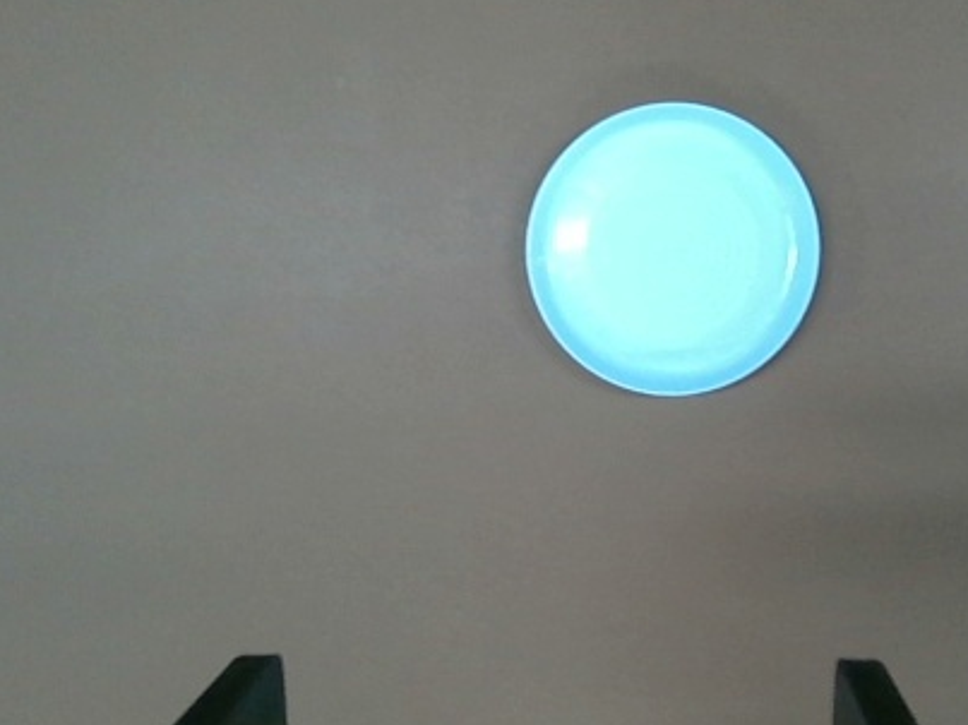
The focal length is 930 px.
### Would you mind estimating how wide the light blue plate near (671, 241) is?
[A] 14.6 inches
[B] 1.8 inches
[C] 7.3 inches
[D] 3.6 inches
C

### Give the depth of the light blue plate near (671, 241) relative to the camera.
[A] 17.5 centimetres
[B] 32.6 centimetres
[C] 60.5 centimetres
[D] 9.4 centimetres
C

